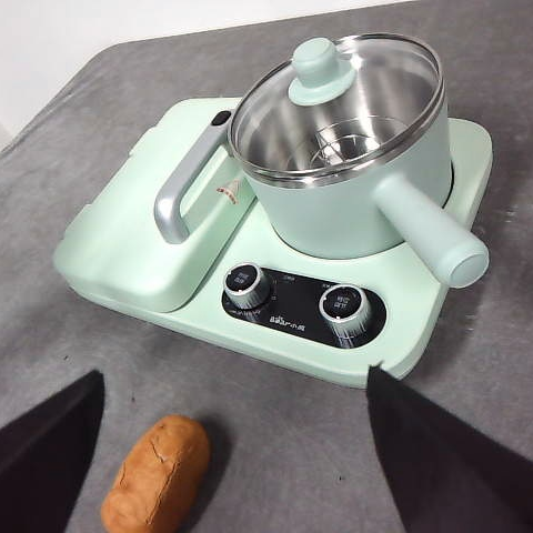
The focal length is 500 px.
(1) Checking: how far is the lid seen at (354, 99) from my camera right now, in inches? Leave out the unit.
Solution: 14.3
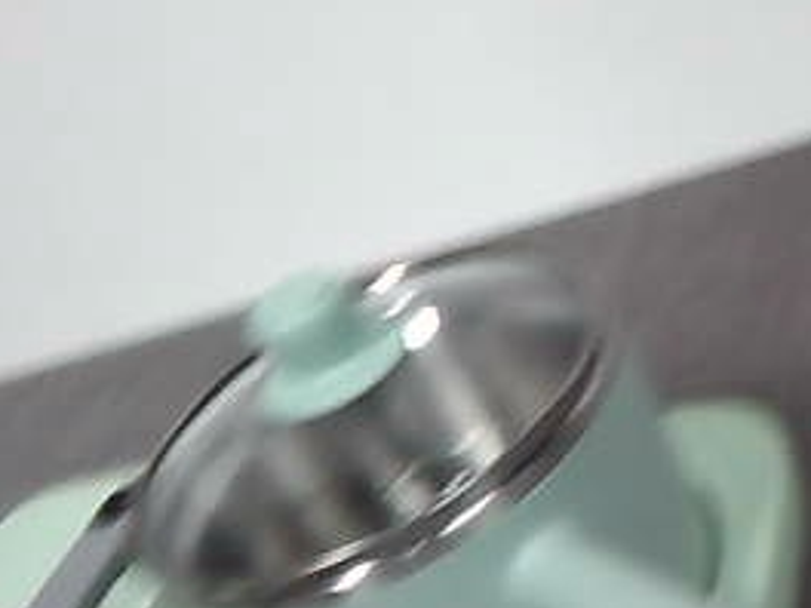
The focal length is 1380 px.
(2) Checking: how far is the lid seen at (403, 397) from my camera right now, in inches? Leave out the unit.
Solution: 16.1
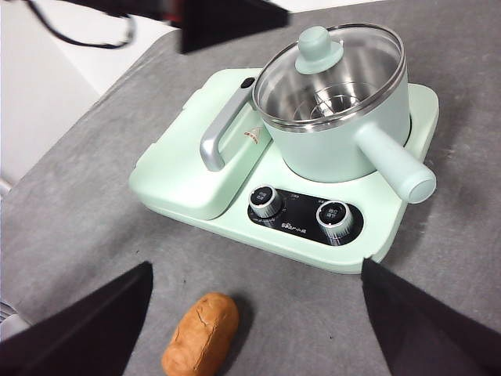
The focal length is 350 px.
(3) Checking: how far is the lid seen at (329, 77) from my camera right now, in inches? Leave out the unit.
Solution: 14.4
